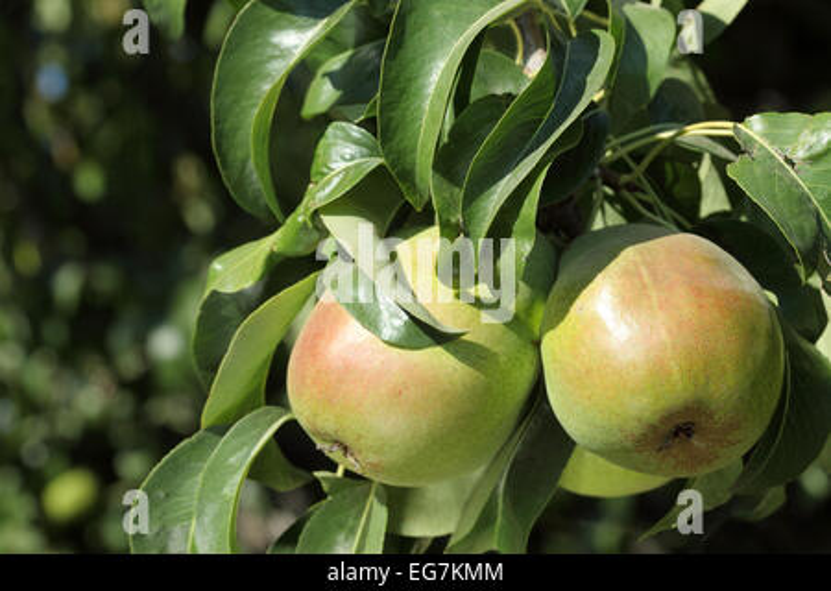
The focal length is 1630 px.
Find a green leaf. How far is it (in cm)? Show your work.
Pixel: (532, 128)
Opposite edges: (464, 222), (604, 34)
Span in pixels = √((604 − 464)² + (222 − 34)²) = 234 px
Actual span ≈ 6.4 cm
Depth = focal length × actual span / span in pixels = 1630 × 6.4 / 234 = 44.6 cm
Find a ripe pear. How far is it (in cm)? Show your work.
Pixel: (416, 383)
Opposite edges: (298, 418), (534, 344)
Span in pixels = √((534 − 298)² + (418 − 344)²) = 247 px
Actual span ≈ 7.1 cm
Depth = focal length × actual span / span in pixels = 1630 × 7.1 / 247 = 46.9 cm
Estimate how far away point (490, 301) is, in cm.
46.3
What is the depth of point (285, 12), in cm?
49.8
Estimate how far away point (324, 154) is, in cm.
47.6
